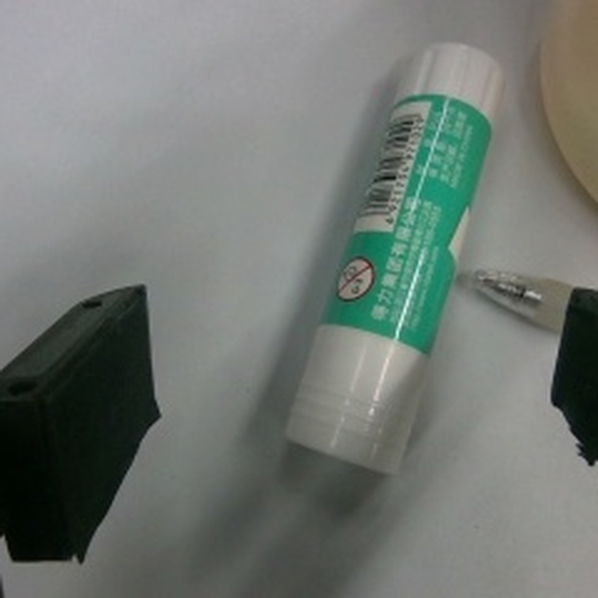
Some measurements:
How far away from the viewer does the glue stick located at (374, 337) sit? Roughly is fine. 4 inches
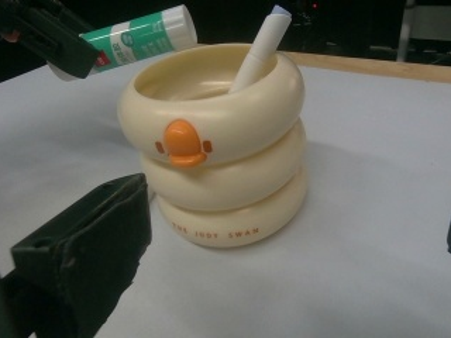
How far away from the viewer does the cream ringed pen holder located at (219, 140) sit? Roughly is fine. 5 inches
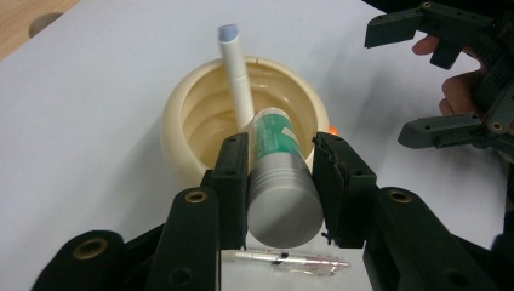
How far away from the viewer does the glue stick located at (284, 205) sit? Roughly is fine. 3 inches
